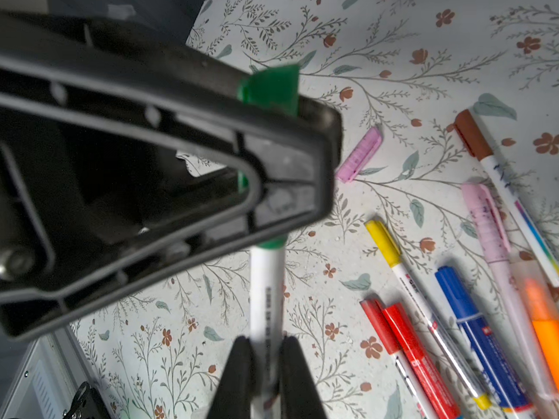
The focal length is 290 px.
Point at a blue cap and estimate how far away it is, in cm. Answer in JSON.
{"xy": [462, 306], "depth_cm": 20.6}
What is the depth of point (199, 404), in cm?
32.2
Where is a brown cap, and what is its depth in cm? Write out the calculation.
Position in the image: (471, 135)
Opposite edges: (458, 113), (484, 158)
Size in pixels = sqrt((484 - 458)^2 + (158 - 113)^2) = 52 px
Actual size: about 4.0 cm
Distance = focal length * actual size / size in pixels = 290 * 4.0 / 52 = 22.3 cm
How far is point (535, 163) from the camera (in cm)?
21.6
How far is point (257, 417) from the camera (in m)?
0.064
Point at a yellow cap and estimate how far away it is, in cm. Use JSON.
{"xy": [376, 229], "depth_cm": 25.6}
